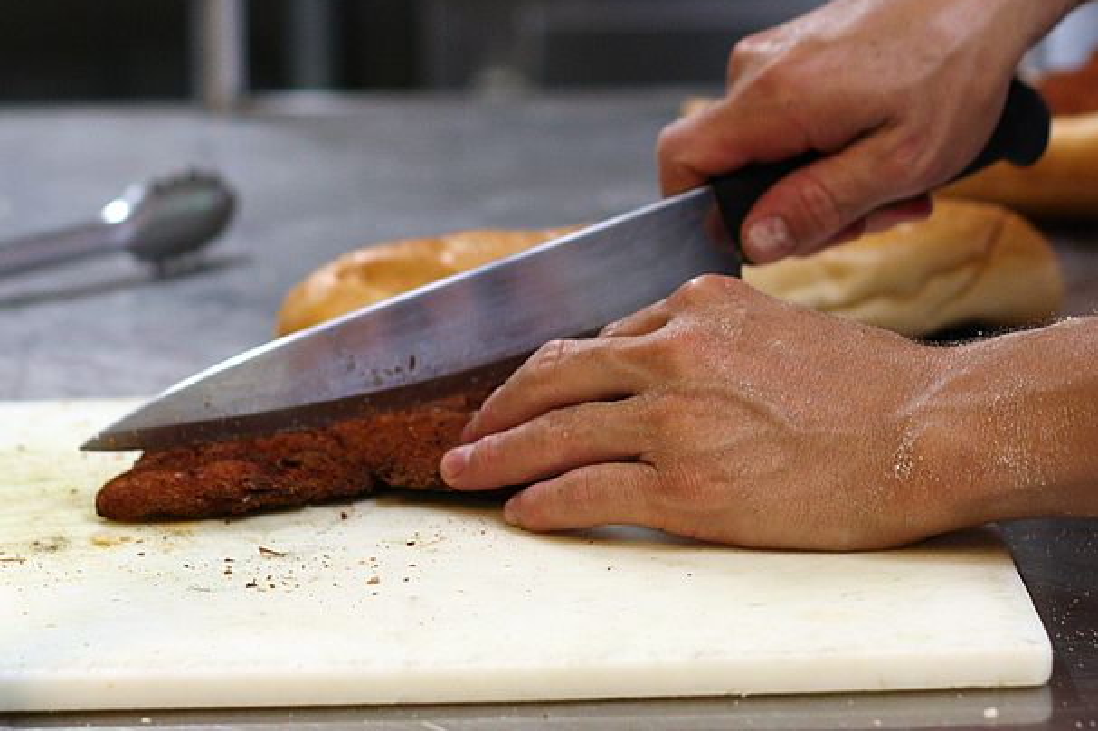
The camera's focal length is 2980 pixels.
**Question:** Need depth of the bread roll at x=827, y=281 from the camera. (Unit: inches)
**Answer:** 49.0 inches

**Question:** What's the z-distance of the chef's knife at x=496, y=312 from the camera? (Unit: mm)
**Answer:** 1076 millimetres

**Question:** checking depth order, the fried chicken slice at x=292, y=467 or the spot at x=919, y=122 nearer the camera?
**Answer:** the fried chicken slice at x=292, y=467

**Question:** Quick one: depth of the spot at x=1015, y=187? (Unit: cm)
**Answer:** 141.1 centimetres

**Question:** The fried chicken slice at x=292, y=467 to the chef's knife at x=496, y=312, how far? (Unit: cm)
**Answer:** 10.6 centimetres

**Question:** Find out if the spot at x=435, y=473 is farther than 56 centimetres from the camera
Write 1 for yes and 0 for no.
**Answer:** 1

